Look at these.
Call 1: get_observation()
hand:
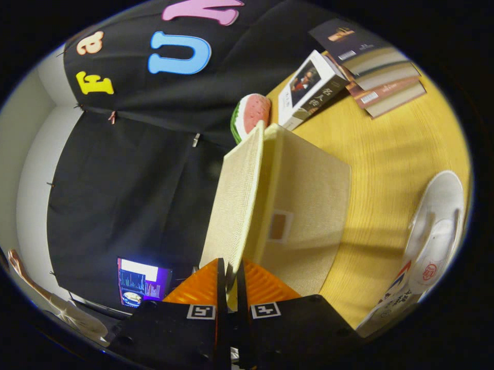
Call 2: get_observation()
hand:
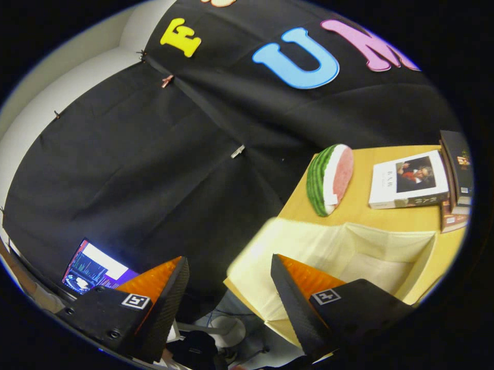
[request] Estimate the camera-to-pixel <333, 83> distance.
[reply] approx. 18.7 in
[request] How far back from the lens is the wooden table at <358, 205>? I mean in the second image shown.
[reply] approx. 17.0 in
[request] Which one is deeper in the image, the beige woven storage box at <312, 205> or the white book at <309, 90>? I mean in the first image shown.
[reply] the white book
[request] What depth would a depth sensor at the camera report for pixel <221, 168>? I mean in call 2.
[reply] approx. 39.6 in
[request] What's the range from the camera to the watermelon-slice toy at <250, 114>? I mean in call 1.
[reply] approx. 20.8 in
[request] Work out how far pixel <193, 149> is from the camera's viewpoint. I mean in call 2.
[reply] approx. 36.8 in
